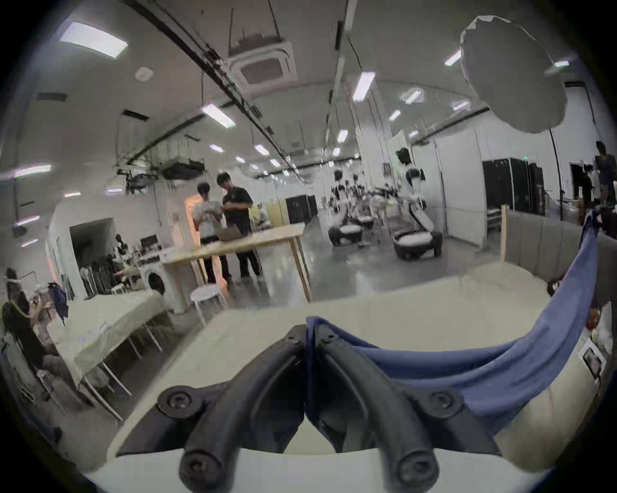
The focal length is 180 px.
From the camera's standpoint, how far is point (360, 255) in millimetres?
3053

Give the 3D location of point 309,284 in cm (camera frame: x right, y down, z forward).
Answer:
(1.5, 50.0, 242.8)

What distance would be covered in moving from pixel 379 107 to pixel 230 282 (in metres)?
6.536

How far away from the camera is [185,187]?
5991 mm

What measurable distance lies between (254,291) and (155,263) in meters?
1.436

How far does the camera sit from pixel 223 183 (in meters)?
2.331

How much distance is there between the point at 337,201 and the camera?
12.118 feet

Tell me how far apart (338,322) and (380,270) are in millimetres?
1721

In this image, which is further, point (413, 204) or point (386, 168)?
point (386, 168)

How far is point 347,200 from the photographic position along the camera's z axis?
11.812 ft

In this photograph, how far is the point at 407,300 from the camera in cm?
81.9

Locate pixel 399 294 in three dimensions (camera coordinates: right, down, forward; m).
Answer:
(0.488, 0.254, 0.889)

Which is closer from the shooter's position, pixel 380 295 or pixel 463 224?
pixel 380 295

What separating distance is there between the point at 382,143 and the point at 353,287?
5.073 m

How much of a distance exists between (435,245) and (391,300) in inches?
71.44

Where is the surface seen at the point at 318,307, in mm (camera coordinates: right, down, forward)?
(54, 325, 941)

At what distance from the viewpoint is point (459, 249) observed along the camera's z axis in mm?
2198

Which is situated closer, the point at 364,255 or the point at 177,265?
the point at 177,265

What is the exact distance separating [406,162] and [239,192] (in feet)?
7.677

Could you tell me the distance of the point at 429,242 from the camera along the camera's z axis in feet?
6.879

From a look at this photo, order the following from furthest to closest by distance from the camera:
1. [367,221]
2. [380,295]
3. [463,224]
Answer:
[367,221], [463,224], [380,295]

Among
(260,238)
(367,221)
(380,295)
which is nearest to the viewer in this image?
(380,295)

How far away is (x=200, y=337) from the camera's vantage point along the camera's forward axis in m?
0.797
